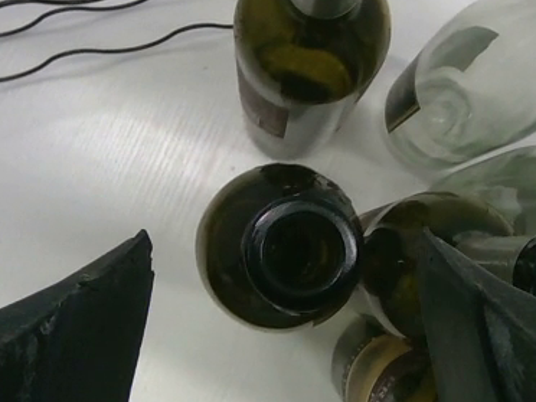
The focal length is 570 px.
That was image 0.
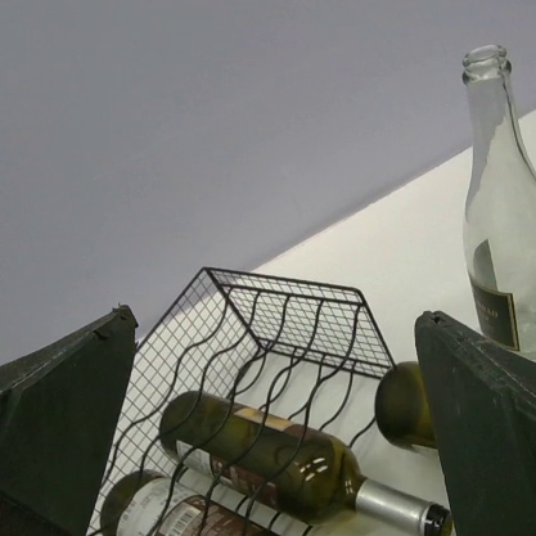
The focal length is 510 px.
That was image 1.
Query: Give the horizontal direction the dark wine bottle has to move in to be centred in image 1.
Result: Right.
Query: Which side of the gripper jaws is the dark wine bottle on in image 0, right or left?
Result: Right.
